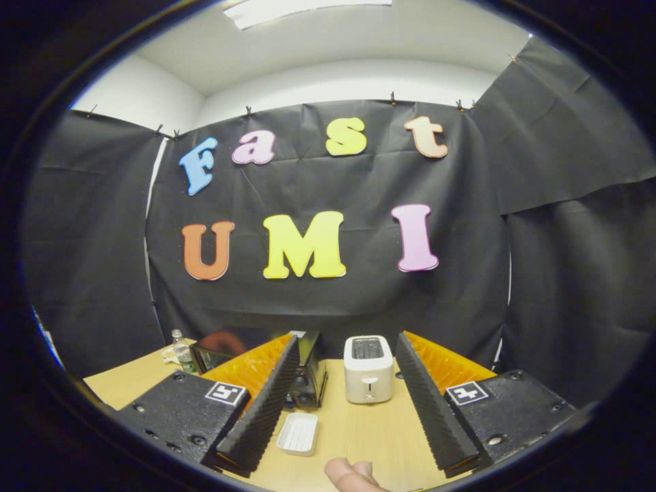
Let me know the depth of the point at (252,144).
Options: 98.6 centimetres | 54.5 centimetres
98.6 centimetres
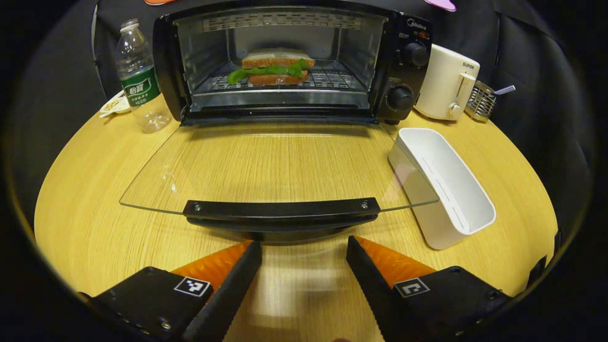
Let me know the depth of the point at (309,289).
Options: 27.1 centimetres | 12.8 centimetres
12.8 centimetres
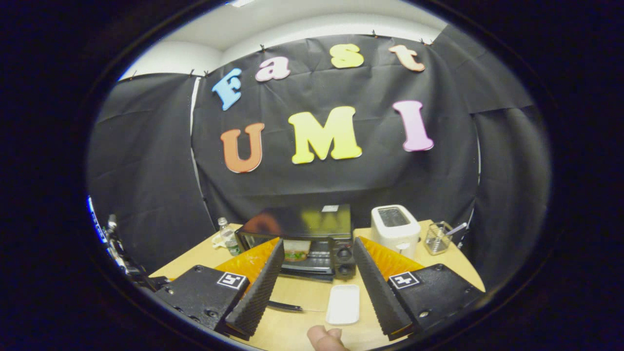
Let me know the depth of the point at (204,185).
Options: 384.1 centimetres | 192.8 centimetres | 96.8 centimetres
96.8 centimetres
